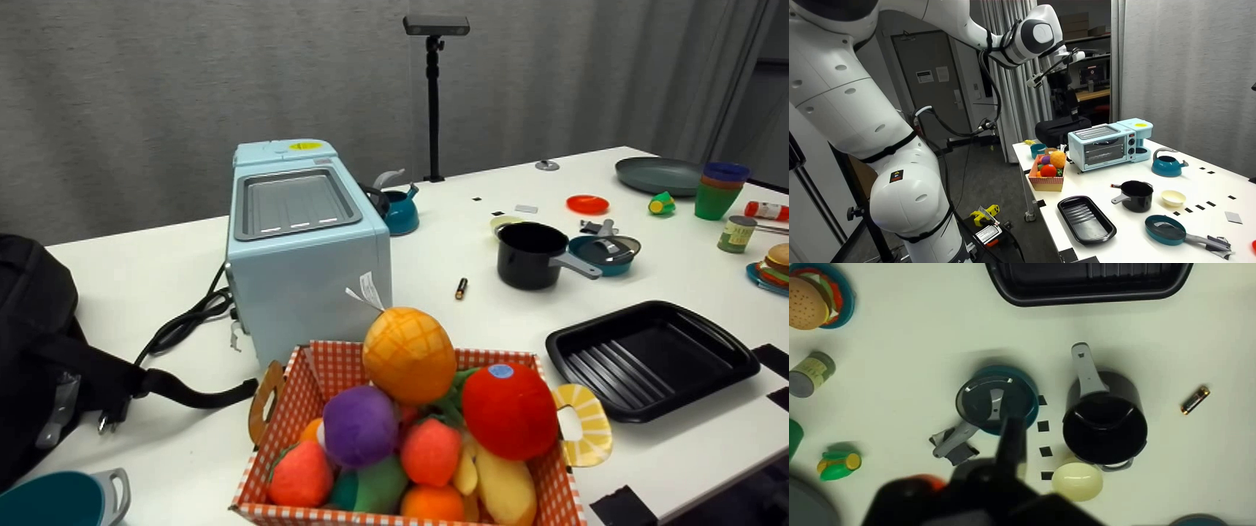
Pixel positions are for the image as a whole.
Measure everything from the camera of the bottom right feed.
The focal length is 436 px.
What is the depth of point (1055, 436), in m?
0.702
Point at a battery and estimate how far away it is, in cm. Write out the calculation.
Pixel: (1195, 401)
Edges: (1182, 412), (1207, 387)
Apparent size = sqrt((1207 - 1182)**2 + (412 - 387)**2) = 35 px
Real size ~ 5.2 cm
Depth = focal length * real size / apparent size = 436 * 5.2 / 35 = 64.8 cm
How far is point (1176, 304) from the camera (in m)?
0.579
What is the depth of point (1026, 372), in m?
0.644
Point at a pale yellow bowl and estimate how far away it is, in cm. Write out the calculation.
Pixel: (1077, 481)
Edges: (1052, 482), (1103, 482)
Apparent size = 1103 - 1052 = 51 px
Real size ~ 8.4 cm
Depth = focal length * real size / apparent size = 436 * 8.4 / 51 = 71.8 cm
